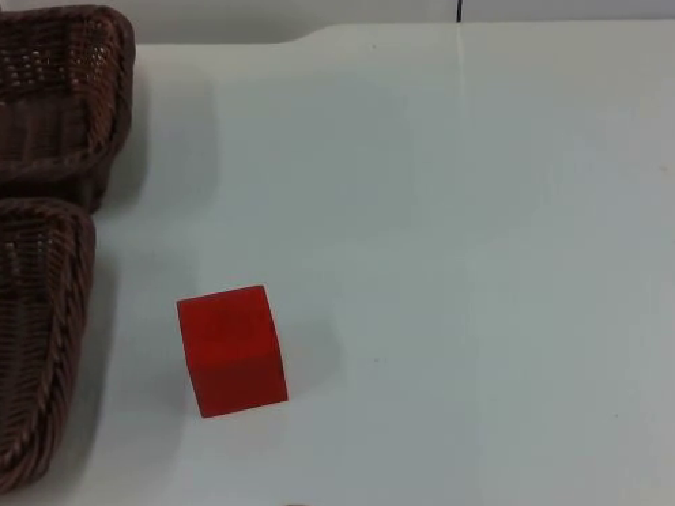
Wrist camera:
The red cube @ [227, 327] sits 44 cm from the camera.
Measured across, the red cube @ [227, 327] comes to 5 cm.
